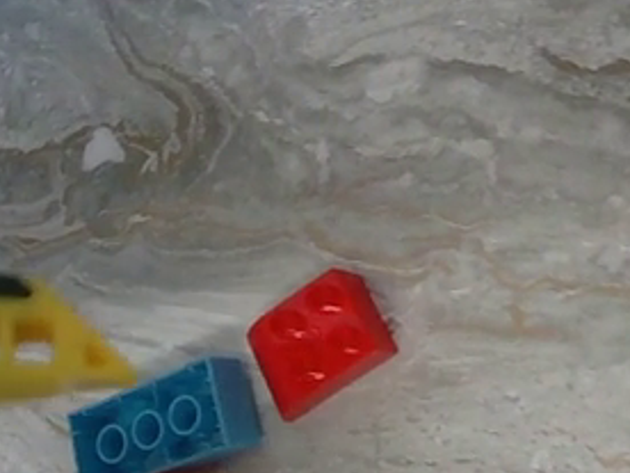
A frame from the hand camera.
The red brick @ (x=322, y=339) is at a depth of 0.30 metres.
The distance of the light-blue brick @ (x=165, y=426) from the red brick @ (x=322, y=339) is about 0.06 metres.
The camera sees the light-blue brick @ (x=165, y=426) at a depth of 0.32 metres.
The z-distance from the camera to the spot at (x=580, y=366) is 0.27 metres.
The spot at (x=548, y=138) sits 0.29 metres from the camera.
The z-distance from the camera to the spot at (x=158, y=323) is 0.35 metres.
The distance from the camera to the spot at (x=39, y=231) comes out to 0.39 metres.
